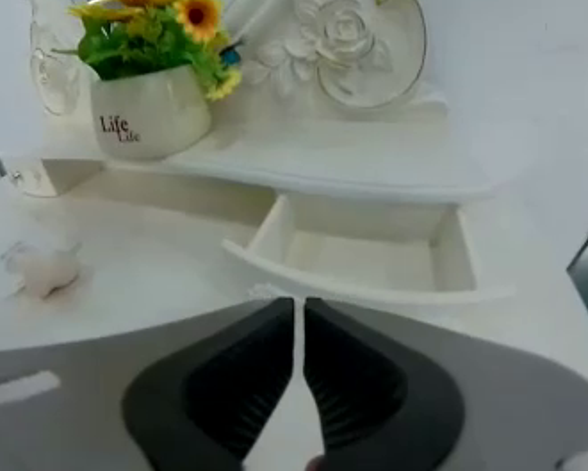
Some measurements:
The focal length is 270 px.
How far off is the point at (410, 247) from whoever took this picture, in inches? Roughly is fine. ~9 inches
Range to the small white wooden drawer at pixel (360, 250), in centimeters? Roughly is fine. ~24 centimeters
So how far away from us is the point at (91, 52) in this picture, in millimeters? ~158 millimeters
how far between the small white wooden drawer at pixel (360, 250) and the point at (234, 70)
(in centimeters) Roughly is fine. ~20 centimeters
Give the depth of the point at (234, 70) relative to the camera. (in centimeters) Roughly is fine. ~21 centimeters
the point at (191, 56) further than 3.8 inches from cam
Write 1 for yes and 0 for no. 1
